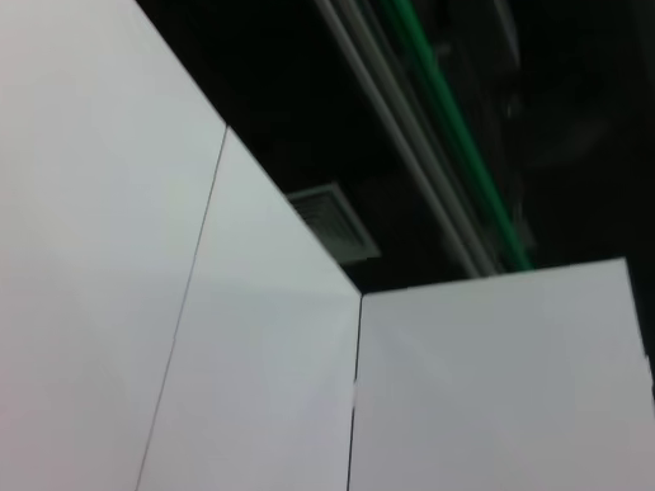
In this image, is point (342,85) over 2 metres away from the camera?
Yes
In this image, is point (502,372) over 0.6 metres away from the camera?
Yes
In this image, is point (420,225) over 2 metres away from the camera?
Yes
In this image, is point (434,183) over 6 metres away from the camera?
No
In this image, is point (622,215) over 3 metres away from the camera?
Yes
